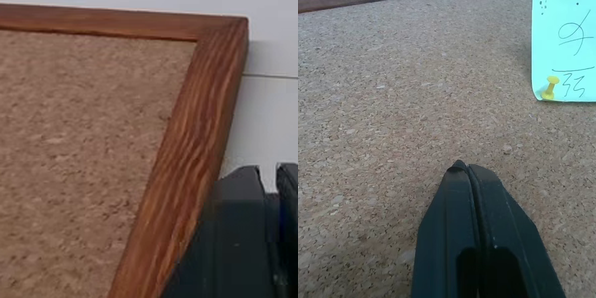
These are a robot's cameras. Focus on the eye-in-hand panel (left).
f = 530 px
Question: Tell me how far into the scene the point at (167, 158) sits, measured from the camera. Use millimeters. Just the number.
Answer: 165

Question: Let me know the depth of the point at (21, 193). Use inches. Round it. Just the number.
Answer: 6

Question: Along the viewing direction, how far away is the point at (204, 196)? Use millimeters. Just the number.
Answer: 154

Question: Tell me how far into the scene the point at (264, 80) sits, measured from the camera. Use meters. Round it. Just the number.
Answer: 0.21

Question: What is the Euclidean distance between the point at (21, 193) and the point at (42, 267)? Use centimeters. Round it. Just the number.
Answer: 3

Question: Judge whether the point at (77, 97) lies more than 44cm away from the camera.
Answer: nope

